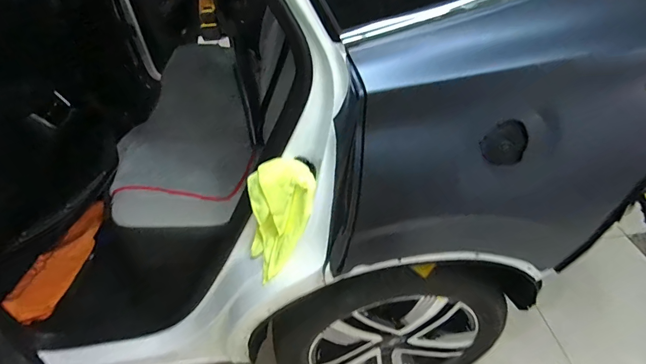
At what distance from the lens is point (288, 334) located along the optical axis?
3.905 ft

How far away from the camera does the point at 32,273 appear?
4.406ft

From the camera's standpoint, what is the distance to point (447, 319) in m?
1.139

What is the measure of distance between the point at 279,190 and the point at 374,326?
1.810 feet

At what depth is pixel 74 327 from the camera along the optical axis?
1295 mm

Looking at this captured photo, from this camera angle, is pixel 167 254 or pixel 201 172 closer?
pixel 167 254

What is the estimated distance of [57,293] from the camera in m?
1.334

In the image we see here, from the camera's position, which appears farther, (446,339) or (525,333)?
(525,333)

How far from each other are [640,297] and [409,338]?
3.690 ft

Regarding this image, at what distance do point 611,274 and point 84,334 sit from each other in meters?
2.116

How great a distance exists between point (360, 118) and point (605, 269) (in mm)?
1605

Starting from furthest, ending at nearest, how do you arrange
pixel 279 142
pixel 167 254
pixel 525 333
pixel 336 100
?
1. pixel 525 333
2. pixel 167 254
3. pixel 279 142
4. pixel 336 100

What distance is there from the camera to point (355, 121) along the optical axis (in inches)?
26.67

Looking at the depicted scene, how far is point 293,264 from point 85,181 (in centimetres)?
119.6

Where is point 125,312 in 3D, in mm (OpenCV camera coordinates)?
(-710, 468, 1362)

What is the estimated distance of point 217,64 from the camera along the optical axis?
1.814 meters

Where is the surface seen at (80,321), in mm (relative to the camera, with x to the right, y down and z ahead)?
(-838, 482, 1307)

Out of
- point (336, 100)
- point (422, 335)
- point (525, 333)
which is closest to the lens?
point (336, 100)

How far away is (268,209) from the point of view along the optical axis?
0.817 meters

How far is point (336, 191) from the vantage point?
73.9 cm

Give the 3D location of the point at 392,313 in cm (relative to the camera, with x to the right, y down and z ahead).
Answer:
(20.5, 38.6, 111.0)

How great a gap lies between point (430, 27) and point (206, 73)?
1147 millimetres

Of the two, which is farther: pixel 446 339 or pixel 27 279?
pixel 27 279
